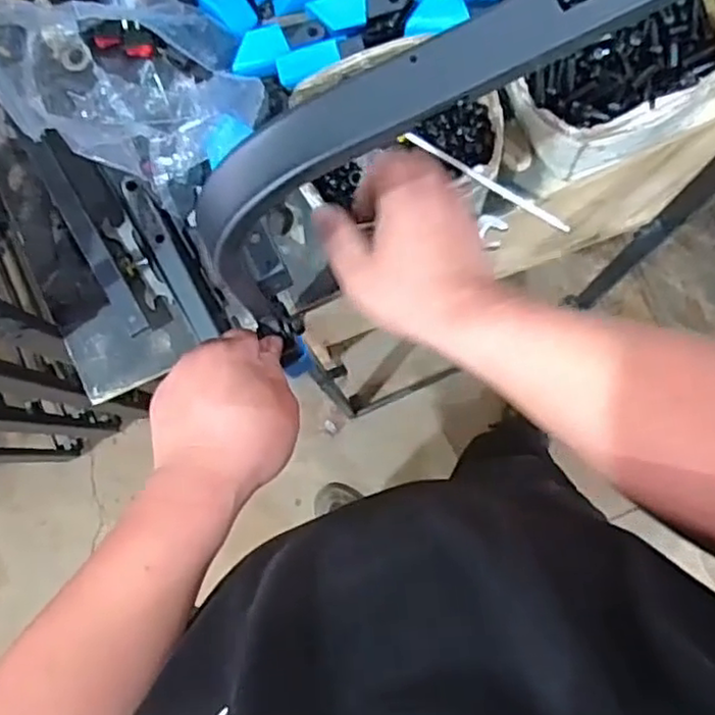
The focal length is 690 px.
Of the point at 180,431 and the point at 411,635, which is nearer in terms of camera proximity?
the point at 411,635

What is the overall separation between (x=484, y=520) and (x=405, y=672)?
3.54 inches

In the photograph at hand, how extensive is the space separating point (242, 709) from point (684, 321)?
133.1 cm

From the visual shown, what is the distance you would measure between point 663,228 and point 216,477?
733 mm

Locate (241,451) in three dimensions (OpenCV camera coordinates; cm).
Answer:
(-6.9, 5.5, 39.5)

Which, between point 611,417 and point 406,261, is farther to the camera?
point 406,261

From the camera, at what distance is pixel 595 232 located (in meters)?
1.28

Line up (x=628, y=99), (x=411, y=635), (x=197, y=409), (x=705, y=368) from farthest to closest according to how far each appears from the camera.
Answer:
(x=628, y=99) → (x=197, y=409) → (x=705, y=368) → (x=411, y=635)

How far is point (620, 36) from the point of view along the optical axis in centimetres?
56.7

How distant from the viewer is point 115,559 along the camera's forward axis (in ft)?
1.17

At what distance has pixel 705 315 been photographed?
1.38 m

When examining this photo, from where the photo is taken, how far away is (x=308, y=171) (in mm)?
322

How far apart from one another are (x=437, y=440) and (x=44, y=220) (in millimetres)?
878

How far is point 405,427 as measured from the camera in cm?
133.9

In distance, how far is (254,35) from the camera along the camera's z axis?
0.61 metres

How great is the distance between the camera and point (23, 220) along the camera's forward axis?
0.62m

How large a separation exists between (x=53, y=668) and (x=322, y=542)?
149 millimetres

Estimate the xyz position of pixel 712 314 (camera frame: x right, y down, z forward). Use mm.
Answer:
(674, -79, 1380)

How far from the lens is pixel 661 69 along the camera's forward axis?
0.57 meters

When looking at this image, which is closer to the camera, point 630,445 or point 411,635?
point 411,635

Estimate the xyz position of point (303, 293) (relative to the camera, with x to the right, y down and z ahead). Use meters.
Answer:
(-0.051, -0.058, 0.629)

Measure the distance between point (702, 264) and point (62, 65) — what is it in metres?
1.23

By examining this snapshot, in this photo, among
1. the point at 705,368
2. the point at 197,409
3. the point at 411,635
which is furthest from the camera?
the point at 197,409
